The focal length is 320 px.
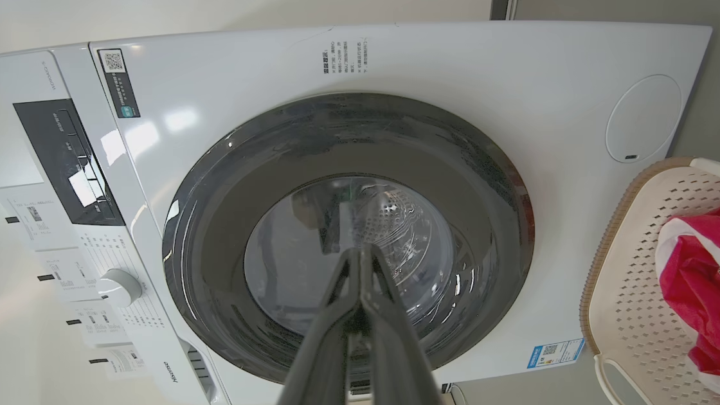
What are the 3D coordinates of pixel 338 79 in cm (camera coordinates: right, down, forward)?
(-2.3, -13.1, 34.8)

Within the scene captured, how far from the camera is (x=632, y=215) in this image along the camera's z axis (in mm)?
376

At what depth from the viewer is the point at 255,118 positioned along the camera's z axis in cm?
31.9

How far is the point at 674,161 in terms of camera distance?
1.035ft

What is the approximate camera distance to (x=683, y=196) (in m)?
0.359

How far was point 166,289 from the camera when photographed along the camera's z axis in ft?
1.524

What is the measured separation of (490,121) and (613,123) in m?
0.168

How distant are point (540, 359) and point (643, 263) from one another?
0.300 meters

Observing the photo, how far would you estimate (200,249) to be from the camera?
15.90 inches

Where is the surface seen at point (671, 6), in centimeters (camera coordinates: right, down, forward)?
(42.3, -26.7, 42.5)

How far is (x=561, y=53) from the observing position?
0.358 metres

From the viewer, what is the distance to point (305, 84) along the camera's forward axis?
0.347 meters

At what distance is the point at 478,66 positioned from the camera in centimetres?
35.6

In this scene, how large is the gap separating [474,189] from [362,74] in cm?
19.1

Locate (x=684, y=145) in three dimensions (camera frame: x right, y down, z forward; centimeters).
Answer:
(44.8, -7.9, 42.6)

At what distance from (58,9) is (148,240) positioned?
64.3 centimetres

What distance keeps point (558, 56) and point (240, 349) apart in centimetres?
58.5

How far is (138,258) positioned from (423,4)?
32.54 inches
